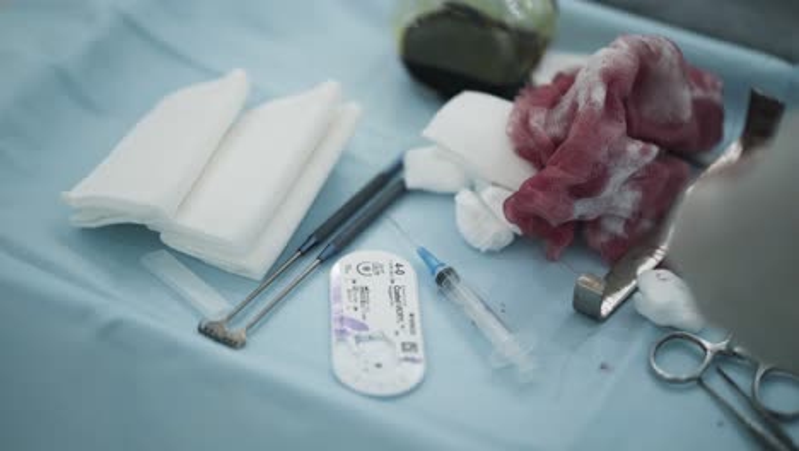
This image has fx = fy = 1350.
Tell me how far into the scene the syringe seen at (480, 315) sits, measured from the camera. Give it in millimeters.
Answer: approx. 804 millimeters
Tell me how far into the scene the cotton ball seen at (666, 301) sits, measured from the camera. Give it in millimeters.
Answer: approx. 779 millimeters
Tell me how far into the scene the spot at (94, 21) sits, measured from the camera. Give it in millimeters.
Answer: approx. 990 millimeters
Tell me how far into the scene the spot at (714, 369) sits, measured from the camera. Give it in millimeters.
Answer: approx. 769 millimeters
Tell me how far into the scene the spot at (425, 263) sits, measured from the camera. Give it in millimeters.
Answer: approx. 837 millimeters
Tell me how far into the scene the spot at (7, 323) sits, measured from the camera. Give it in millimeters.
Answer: approx. 807 millimeters
